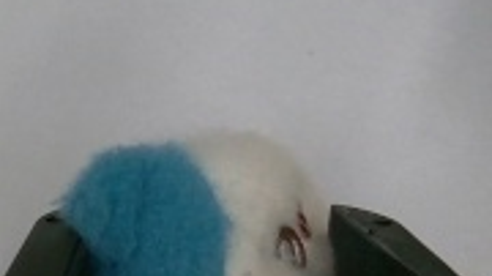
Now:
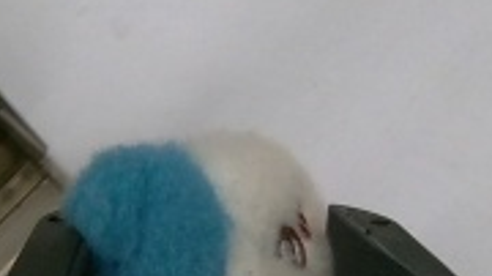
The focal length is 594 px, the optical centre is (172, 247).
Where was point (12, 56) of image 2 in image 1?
out of view
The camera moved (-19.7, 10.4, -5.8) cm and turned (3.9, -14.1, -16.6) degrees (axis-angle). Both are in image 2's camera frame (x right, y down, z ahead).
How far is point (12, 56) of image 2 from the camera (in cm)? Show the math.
Same point in image 1: out of view, so can't triangulate
Depth ≈ 23.2 cm
